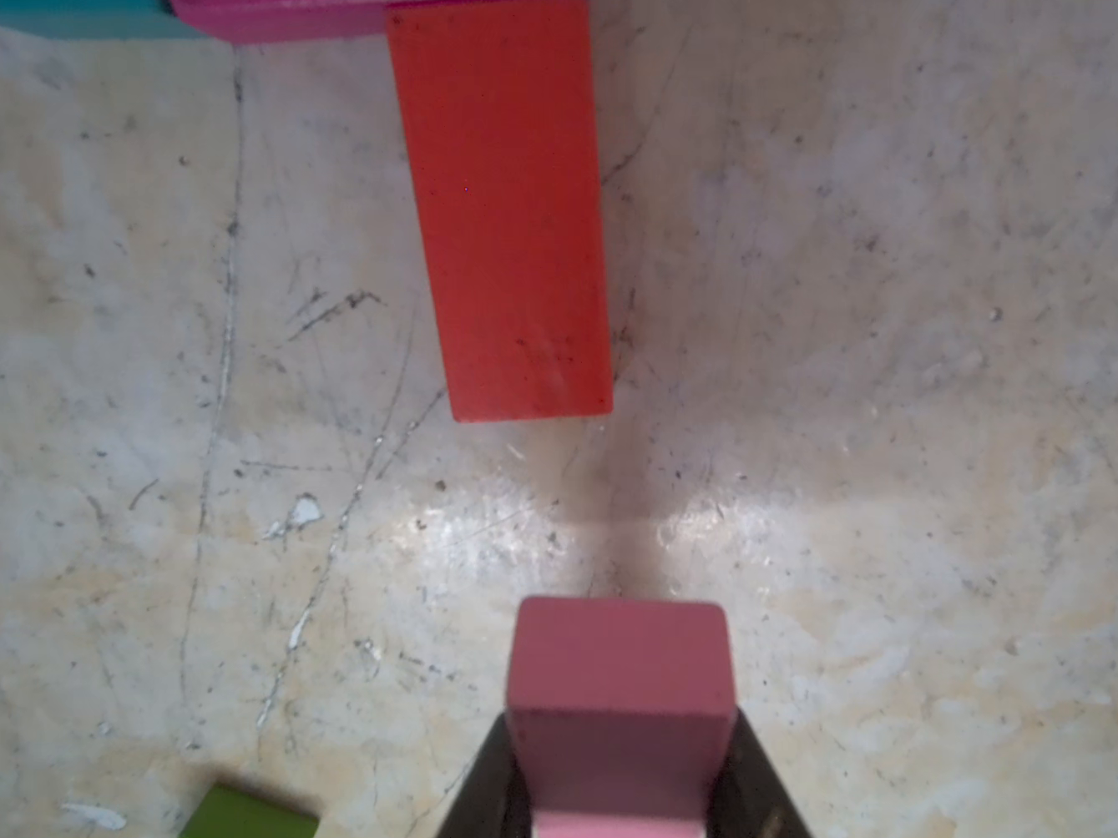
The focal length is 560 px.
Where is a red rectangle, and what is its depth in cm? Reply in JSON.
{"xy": [493, 62], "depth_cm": 8.8}
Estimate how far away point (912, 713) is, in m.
0.15
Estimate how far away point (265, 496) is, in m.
0.13
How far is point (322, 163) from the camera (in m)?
0.10
